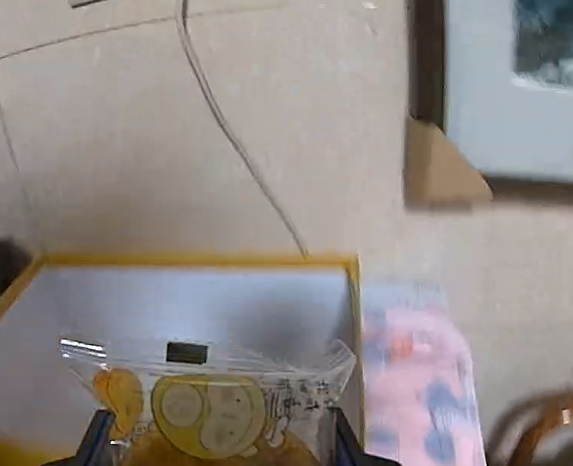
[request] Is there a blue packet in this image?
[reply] No
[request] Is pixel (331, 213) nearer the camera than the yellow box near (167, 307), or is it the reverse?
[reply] The yellow box near (167, 307)
